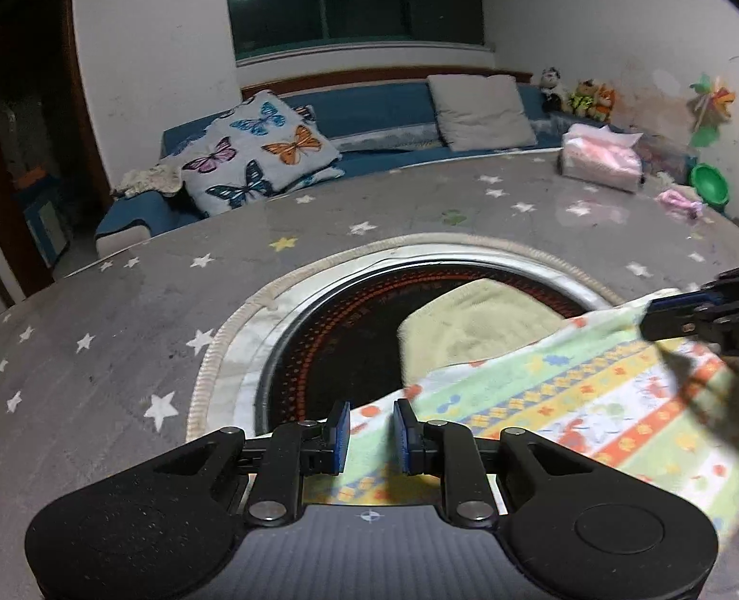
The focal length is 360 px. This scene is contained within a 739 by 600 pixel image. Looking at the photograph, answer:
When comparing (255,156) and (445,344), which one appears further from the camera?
(255,156)

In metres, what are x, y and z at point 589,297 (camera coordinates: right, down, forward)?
(0.165, -0.004, 0.231)

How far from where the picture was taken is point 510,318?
0.688ft

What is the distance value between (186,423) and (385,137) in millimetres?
1775

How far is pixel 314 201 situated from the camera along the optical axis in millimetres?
396

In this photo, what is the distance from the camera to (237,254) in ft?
1.04

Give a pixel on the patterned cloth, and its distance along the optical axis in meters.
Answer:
(574, 407), 0.139 meters

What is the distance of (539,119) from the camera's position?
1.89 m

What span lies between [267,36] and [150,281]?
2.34m

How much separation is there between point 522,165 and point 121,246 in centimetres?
103.8

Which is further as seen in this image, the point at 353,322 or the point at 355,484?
the point at 353,322

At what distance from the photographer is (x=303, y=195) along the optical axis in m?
0.42

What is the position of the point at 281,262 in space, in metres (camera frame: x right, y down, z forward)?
(-0.075, -0.033, 0.296)

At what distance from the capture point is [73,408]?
7.13 inches

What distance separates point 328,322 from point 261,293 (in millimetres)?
65

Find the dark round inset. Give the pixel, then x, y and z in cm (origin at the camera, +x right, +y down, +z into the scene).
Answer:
[349, 331], at (-1.2, 2.0, 22.6)

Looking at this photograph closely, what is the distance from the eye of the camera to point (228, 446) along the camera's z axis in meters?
0.09

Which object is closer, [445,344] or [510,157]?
[445,344]

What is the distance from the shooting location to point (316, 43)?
1.95m
